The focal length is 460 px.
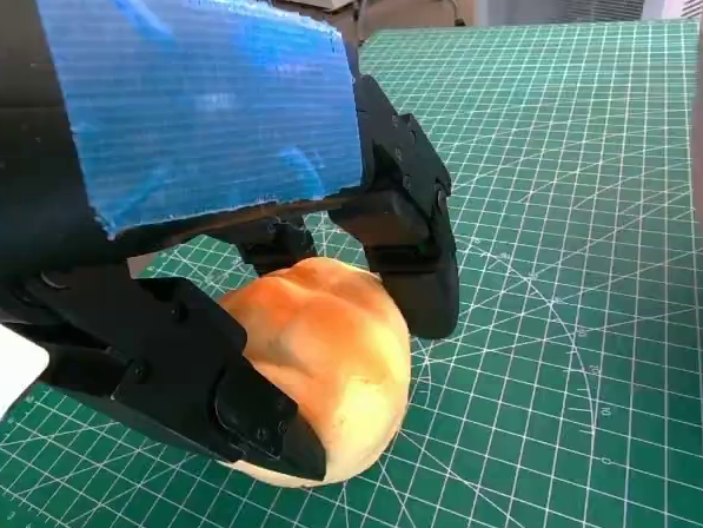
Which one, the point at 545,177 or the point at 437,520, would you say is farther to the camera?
the point at 545,177

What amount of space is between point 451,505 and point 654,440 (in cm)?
6.4

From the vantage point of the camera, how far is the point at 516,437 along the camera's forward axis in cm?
14.2

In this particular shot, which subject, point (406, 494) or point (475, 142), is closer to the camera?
point (406, 494)

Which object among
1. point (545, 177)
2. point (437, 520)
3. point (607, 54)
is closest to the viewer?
point (437, 520)

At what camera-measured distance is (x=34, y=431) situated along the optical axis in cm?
18.0

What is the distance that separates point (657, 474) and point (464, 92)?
0.255 metres

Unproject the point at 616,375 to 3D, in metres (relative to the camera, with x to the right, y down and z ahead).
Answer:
(0.088, 0.037, 0.151)

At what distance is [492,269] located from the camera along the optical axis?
0.194 m

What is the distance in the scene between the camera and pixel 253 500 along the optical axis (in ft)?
0.474

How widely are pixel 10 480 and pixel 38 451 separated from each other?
0.038 ft

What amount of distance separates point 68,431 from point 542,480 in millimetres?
171

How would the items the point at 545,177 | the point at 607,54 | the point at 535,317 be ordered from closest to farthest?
the point at 535,317
the point at 545,177
the point at 607,54

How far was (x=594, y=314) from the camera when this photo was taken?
16.9 centimetres

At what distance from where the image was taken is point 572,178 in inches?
8.93

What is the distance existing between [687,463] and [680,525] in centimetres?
1.8

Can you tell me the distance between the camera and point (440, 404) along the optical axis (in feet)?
0.510

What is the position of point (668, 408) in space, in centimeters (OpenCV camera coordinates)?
(9.8, 4.5, 14.0)

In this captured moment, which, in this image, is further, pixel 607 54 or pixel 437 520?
pixel 607 54

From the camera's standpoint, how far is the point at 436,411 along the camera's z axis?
0.505 feet

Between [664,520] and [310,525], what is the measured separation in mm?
98

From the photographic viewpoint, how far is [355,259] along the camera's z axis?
21.5 cm

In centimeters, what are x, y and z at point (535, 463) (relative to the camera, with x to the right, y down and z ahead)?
(5.5, 6.0, 13.6)
